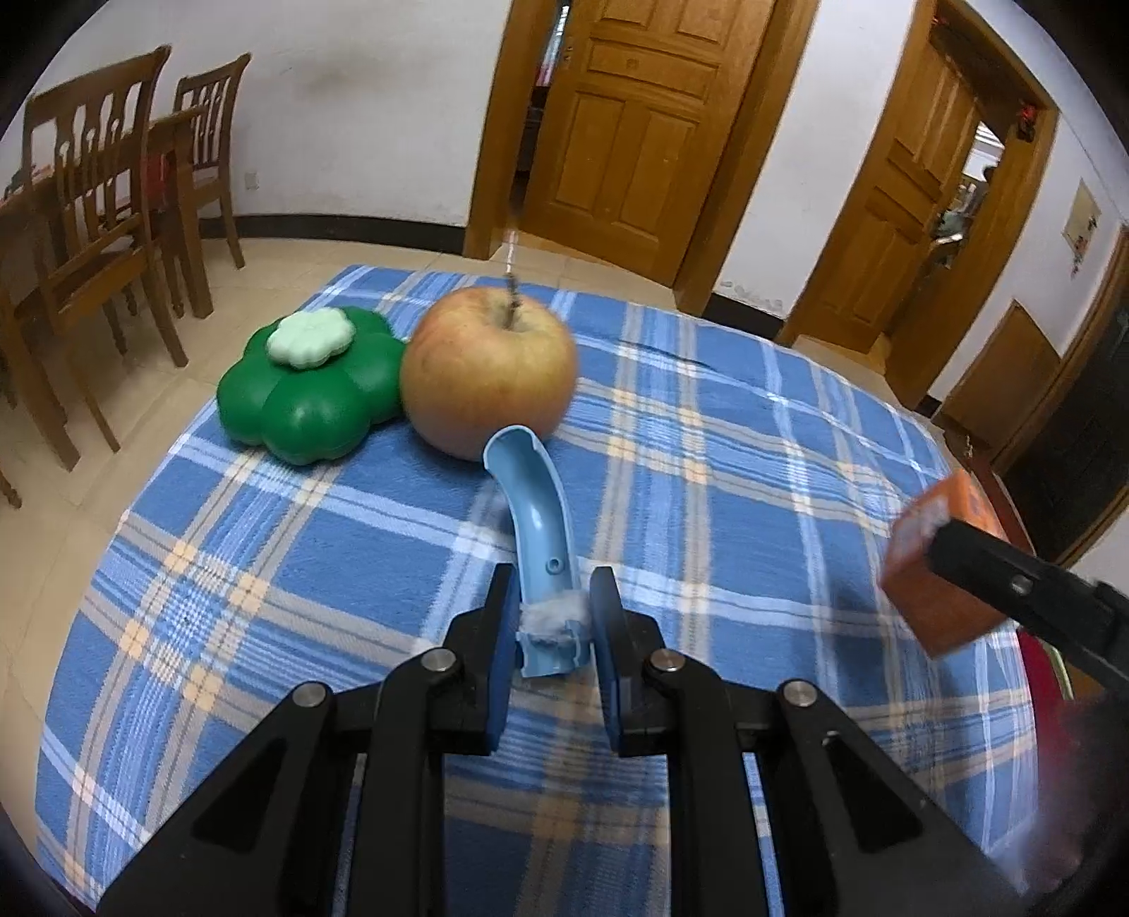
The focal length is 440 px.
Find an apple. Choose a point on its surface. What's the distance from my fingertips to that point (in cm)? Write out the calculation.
Where the fingertips would meet: pixel (558, 579), depth ~ 13.1 cm
Apple: pixel (487, 364), depth ~ 13.9 cm
Ahead = object depth - fingertip depth = 13.9 - 13.1 = 0.8 cm
Right of the fingertips ~ -2.3 cm
Down from the fingertips ~ -6.8 cm
Total distance = sqrt(ahead**2 + right**2 + down**2) = sqrt(0.8**2 + (-2.3)**2 + (-6.8)**2) = 7.2 cm
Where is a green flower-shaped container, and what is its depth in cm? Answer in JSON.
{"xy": [308, 415], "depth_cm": 14.4}
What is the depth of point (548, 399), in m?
0.151
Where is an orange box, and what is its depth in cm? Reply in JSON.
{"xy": [915, 587], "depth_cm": 11.4}
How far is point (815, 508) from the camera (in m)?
0.201
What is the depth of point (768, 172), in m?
1.142
